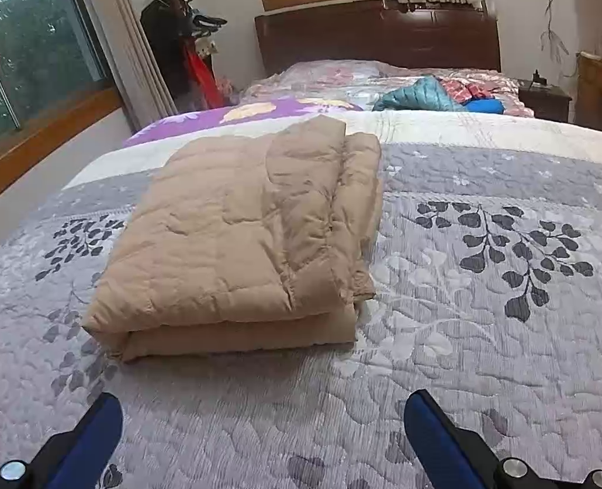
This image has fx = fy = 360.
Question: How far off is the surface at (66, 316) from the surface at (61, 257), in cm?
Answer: 16.8 centimeters.

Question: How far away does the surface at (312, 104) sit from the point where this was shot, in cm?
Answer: 105.5 centimeters.

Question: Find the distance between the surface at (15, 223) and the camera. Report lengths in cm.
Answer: 119.7 centimeters.

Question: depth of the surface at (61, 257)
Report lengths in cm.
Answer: 46.2 centimeters.

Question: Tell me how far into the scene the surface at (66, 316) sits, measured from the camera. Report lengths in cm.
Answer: 34.1 centimeters.

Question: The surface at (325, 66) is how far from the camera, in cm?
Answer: 222.4 centimeters.

